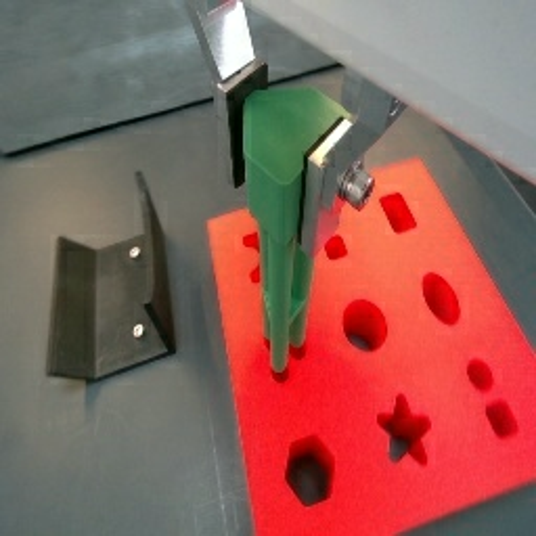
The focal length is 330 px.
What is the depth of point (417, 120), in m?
0.442
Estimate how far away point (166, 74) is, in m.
0.468
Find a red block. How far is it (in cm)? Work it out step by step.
Pixel: (407, 308)
Opposite edges: (230, 374), (518, 328)
Size in pixels = sqrt((518 - 230)**2 + (374 - 328)**2) = 292 px
Physical size ~ 22.7 cm
Depth = focal length * physical size / size in pixels = 330 * 22.7 / 292 = 25.7 cm
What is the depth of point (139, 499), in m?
0.264
